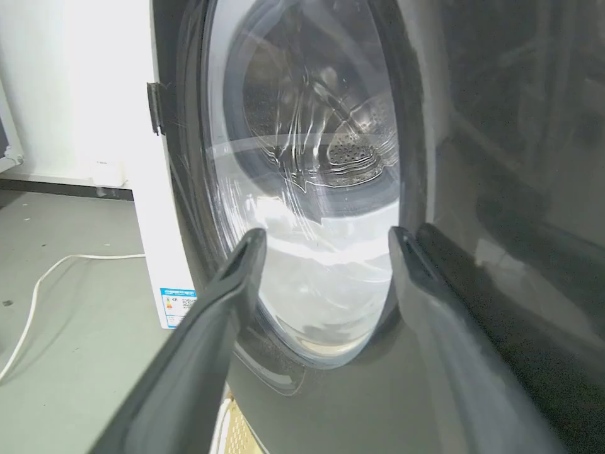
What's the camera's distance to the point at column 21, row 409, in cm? 53.3
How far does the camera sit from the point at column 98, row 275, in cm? 81.0
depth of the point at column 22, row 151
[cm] 98.7
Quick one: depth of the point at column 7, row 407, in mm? 535
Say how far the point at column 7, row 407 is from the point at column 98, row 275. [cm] 32.9
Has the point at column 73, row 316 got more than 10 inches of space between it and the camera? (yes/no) yes
